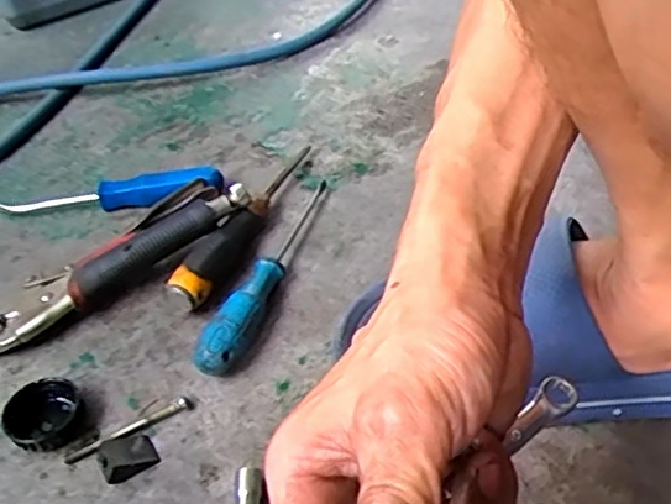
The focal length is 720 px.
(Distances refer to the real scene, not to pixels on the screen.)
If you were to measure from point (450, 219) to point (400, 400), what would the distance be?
0.08 meters

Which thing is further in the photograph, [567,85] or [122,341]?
[122,341]

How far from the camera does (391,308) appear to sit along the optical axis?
0.800 feet

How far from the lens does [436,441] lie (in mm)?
204

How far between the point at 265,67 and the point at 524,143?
0.51 m

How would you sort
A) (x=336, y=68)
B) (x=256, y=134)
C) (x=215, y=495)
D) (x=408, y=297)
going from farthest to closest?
1. (x=336, y=68)
2. (x=256, y=134)
3. (x=215, y=495)
4. (x=408, y=297)

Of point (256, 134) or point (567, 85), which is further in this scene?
point (256, 134)

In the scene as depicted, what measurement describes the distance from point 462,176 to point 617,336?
0.546 feet

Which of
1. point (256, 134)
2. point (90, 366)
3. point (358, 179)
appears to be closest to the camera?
point (90, 366)

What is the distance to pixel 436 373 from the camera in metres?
0.22

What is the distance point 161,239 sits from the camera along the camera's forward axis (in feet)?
1.69

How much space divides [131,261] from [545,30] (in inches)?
13.99

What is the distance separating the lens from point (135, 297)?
0.52 metres

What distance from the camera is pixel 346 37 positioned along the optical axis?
2.612 feet

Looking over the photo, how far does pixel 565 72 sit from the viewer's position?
25.3 centimetres

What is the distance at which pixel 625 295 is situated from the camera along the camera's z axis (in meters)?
0.36

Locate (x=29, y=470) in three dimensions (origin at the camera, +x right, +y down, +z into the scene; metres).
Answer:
(-0.180, 0.128, 0.428)

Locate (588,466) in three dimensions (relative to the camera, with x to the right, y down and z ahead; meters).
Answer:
(0.140, 0.118, 0.395)

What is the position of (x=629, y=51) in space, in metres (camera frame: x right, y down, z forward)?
(0.081, -0.055, 0.197)

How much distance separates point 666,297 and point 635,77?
177 mm

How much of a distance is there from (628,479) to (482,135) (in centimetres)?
22.2

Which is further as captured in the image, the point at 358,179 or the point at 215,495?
the point at 358,179

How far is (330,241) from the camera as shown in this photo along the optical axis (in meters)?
0.55
